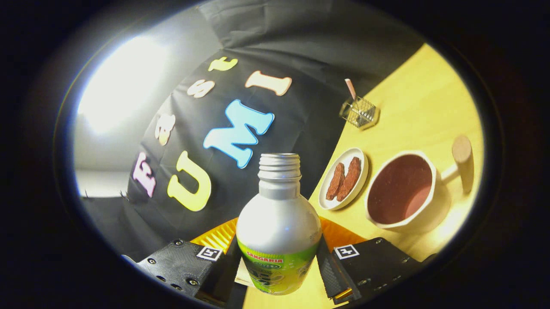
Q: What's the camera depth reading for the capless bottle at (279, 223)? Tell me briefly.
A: Roughly 80 millimetres.
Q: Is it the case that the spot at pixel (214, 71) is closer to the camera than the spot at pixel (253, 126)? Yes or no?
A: no
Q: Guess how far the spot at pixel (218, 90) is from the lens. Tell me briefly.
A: Close to 750 millimetres.
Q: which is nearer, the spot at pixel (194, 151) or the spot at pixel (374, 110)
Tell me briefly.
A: That's the spot at pixel (374, 110).
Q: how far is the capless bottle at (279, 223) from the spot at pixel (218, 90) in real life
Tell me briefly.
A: Somewhere around 957 millimetres.
